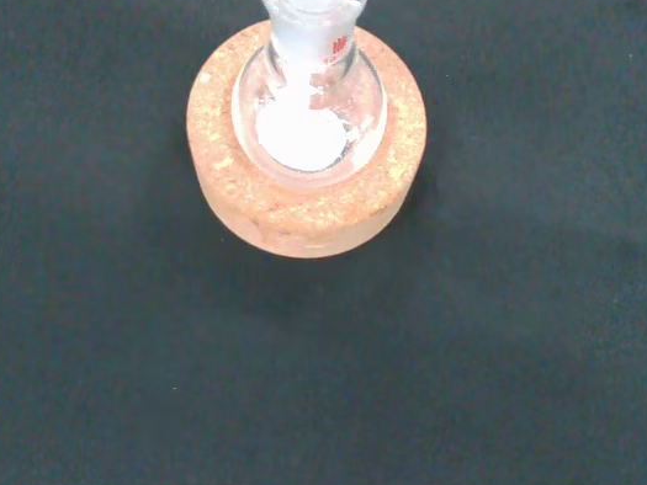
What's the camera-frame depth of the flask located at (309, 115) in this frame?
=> Somewhere near 230 mm.
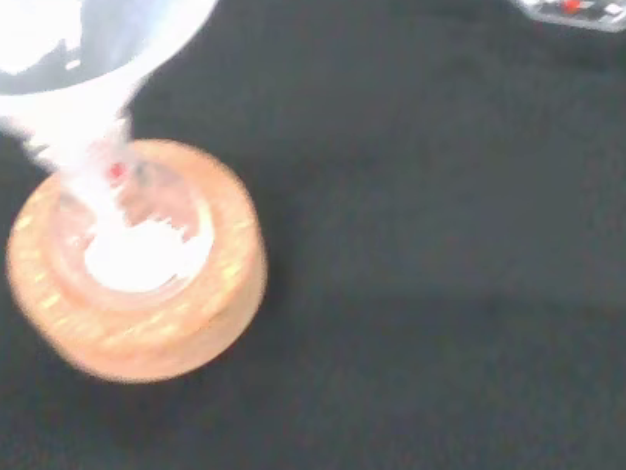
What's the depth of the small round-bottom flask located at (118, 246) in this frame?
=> Somewhere near 297 mm.
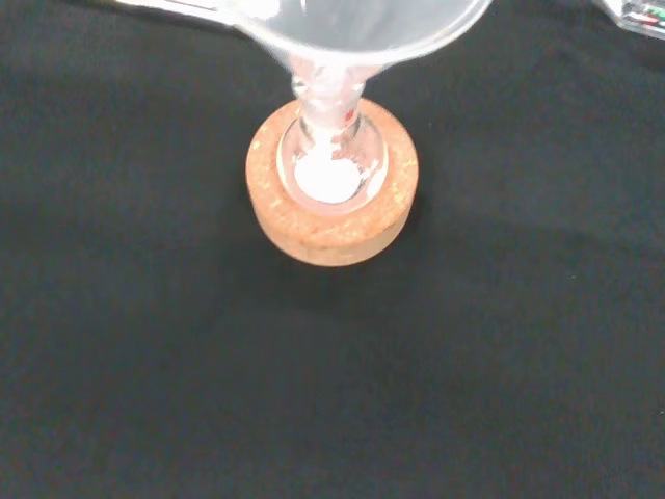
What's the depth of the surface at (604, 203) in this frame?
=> Somewhere near 314 mm.
